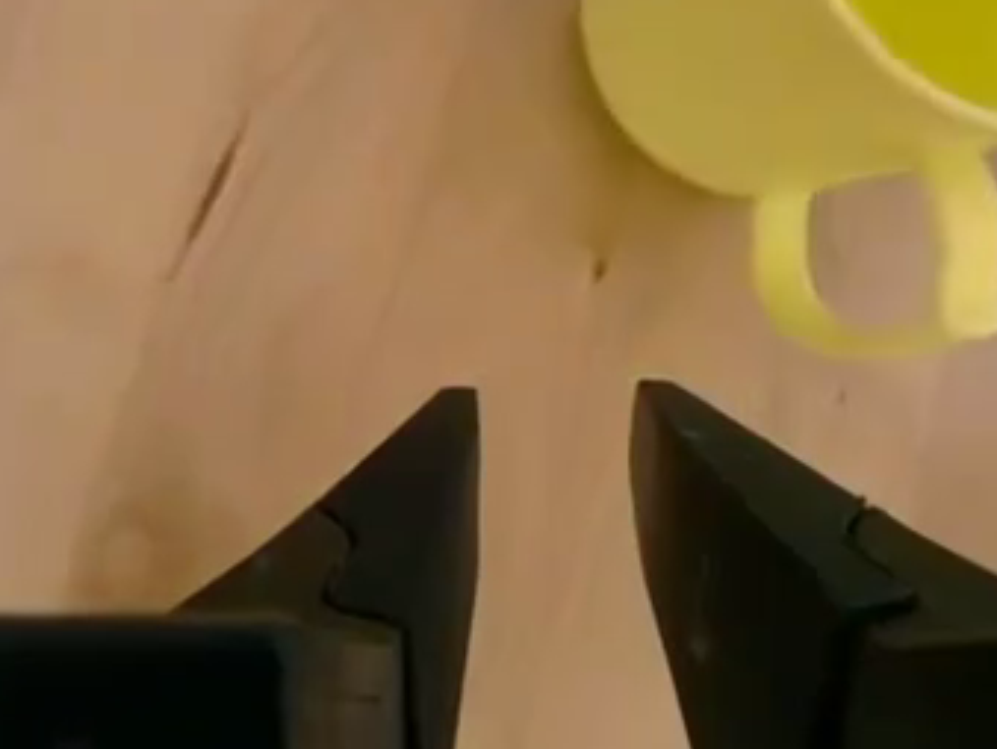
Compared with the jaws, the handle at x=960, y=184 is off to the right.
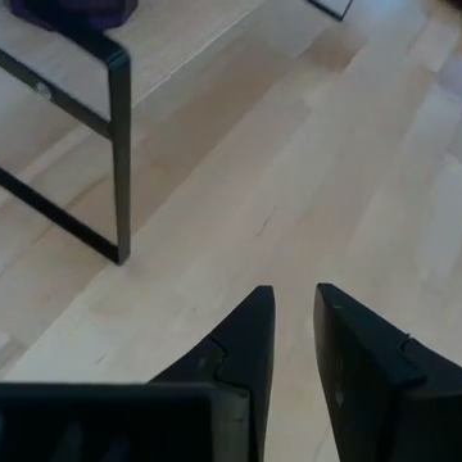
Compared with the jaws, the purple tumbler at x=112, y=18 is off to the left.
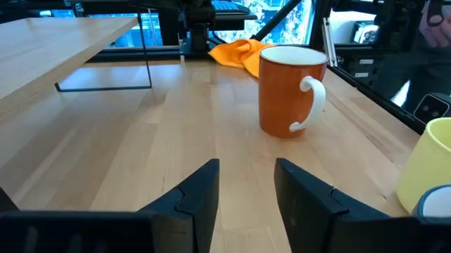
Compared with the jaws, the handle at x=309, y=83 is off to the right.
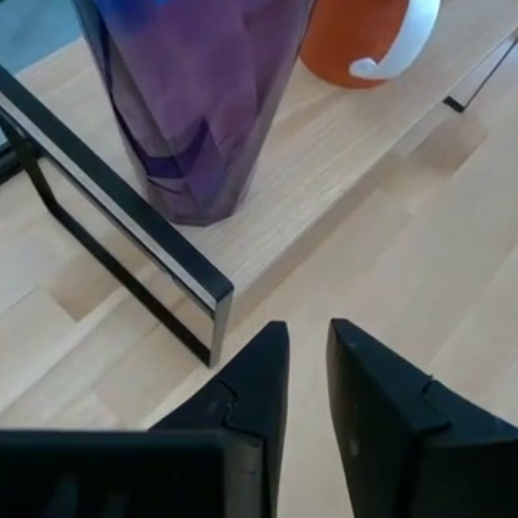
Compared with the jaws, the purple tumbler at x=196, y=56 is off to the left.
